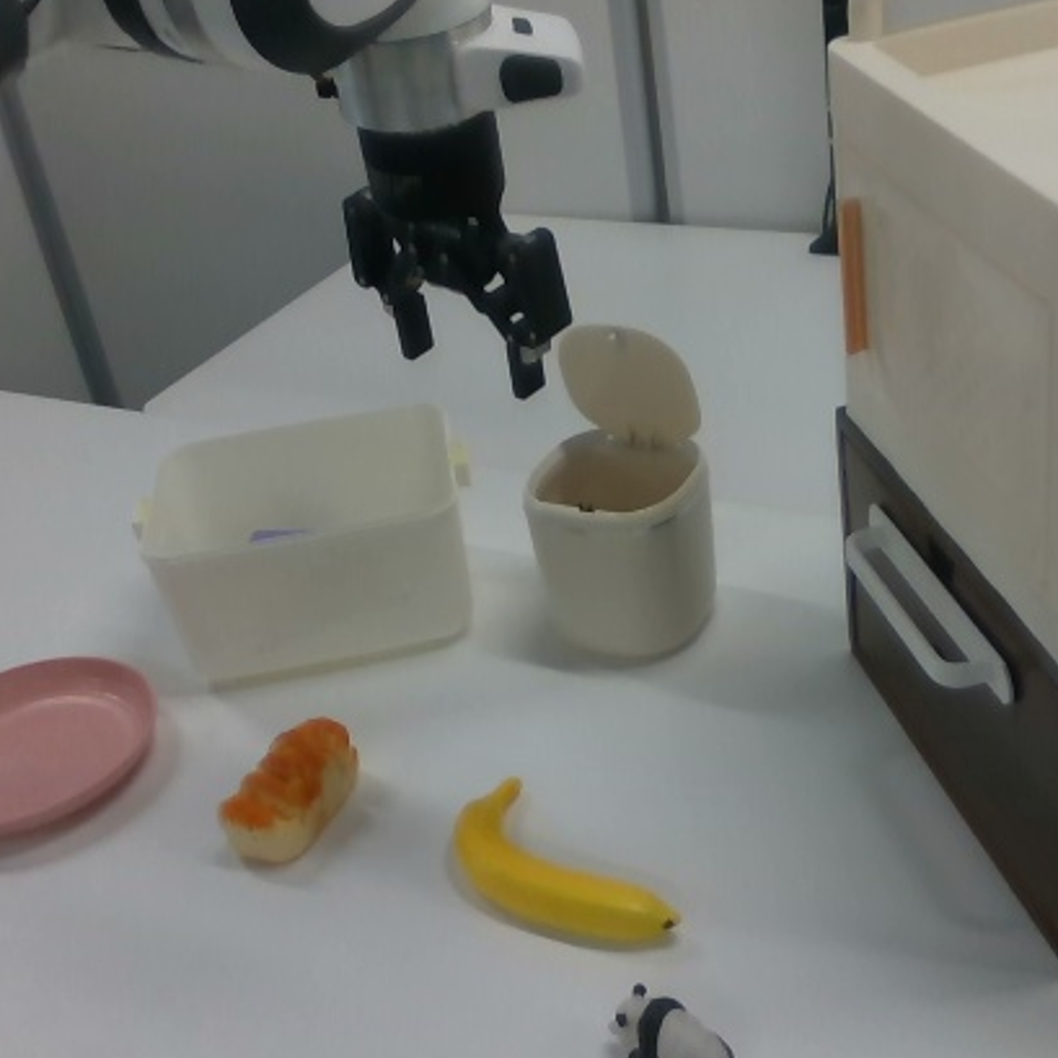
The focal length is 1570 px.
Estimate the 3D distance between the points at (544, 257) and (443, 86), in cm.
10.7
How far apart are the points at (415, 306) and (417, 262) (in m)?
0.054
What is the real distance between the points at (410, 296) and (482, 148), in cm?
13.5
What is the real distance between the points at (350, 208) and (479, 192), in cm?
10.4
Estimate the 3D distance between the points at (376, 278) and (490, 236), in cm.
10.9
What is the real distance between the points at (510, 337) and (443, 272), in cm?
5.5
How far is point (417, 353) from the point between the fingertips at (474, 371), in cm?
4.4
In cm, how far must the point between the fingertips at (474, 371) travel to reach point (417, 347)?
4.4
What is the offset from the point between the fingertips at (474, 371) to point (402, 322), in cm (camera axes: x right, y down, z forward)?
-4.4, -3.0, 0.0
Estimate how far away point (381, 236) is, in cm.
92.9
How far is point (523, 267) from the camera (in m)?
0.844
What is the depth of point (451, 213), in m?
0.841
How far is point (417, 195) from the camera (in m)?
0.833
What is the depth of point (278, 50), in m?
0.700
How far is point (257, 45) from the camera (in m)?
0.695
